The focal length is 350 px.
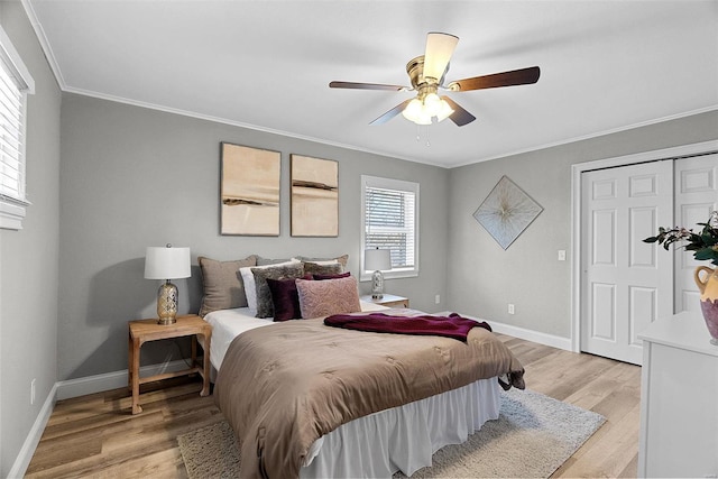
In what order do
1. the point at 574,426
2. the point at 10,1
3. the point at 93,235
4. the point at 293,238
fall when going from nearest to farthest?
1. the point at 10,1
2. the point at 574,426
3. the point at 93,235
4. the point at 293,238

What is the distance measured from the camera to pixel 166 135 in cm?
321

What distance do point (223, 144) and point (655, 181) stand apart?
4315mm

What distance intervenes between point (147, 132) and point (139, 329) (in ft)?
5.65

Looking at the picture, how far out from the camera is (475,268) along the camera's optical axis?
16.7 ft

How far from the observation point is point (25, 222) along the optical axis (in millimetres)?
1900

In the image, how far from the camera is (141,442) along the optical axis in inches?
87.0

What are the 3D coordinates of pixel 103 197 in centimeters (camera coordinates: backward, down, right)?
(-293, -35, -216)

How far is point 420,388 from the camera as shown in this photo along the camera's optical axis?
194 cm

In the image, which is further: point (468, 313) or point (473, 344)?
point (468, 313)

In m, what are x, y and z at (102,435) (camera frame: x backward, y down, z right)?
(-2.29, 1.29, -1.69)

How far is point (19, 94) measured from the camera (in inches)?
70.8

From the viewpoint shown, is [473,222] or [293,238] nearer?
[293,238]

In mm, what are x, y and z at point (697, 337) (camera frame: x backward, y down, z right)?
(-1417, 398, 1381)

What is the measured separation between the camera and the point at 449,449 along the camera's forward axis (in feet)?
7.04

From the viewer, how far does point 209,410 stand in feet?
8.64

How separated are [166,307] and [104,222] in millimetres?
913

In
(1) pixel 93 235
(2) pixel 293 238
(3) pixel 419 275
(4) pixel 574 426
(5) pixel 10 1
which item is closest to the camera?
(5) pixel 10 1

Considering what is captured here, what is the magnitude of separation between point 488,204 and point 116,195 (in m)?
4.35

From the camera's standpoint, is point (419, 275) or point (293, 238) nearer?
point (293, 238)

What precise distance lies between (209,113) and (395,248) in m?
2.85

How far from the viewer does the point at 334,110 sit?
3.20m

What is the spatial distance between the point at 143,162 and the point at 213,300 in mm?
1384
